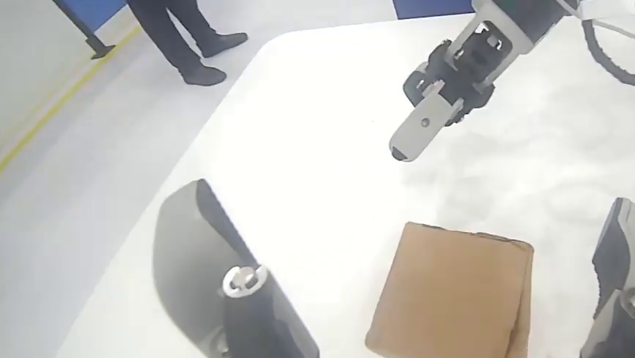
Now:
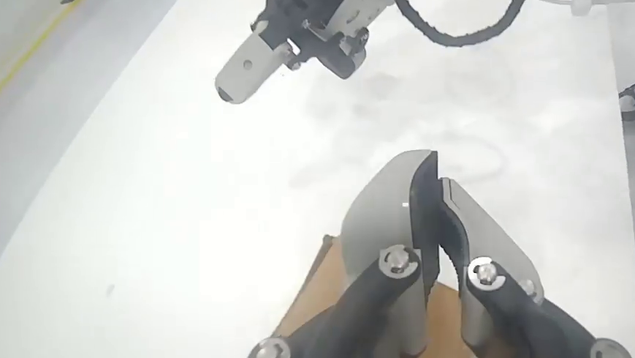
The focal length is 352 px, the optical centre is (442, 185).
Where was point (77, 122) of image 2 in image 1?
[106, 171]
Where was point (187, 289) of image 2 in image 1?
[307, 319]
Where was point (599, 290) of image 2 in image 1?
out of view
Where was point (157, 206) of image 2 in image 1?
[264, 243]
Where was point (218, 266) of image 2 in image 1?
[336, 296]
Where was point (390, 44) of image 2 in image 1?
hidden
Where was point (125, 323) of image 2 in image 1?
hidden
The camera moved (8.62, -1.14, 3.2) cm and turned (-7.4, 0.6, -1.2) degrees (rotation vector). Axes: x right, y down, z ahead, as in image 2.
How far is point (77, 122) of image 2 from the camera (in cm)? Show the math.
Same point in image 1: (106, 171)
Lens distortion: too large to triangulate
Depth by eye ~ 157.4 cm
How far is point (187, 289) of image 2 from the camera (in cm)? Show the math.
Same point in image 1: (307, 319)
Lens distortion: too large to triangulate
Depth by eye ~ 27.4 cm
